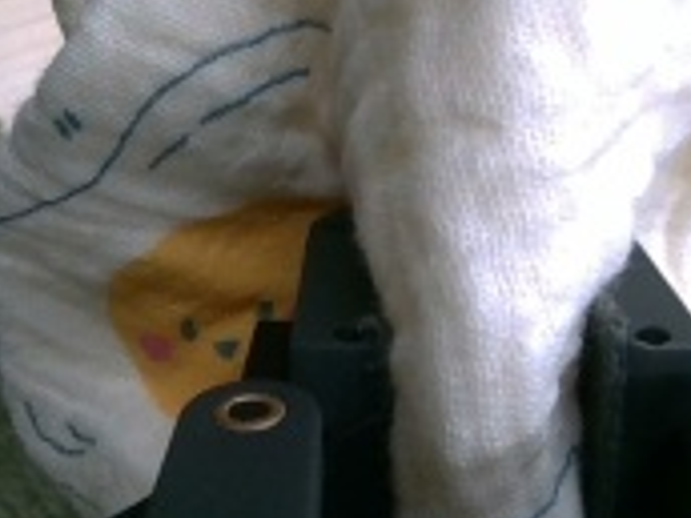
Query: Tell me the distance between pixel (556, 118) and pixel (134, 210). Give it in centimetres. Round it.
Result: 6 centimetres
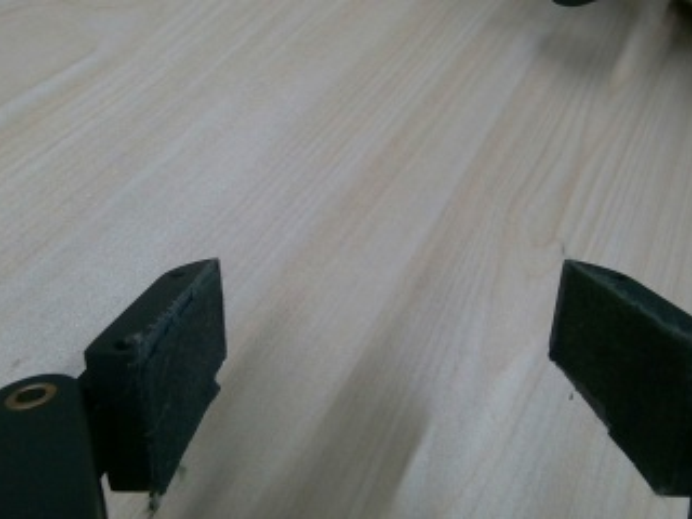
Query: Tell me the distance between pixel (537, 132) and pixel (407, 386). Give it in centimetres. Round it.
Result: 13 centimetres
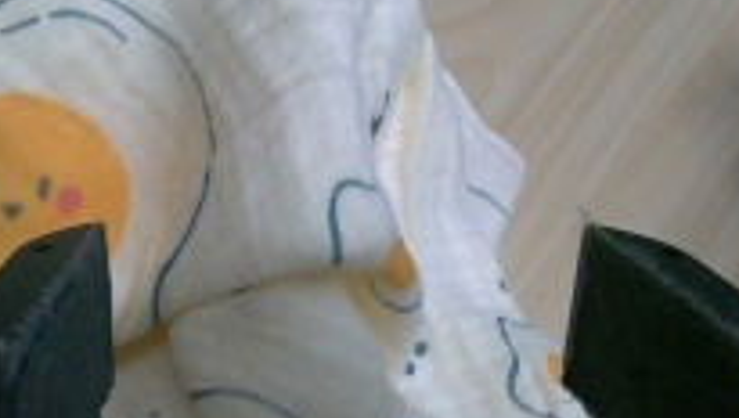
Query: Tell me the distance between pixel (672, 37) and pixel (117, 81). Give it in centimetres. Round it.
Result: 23 centimetres
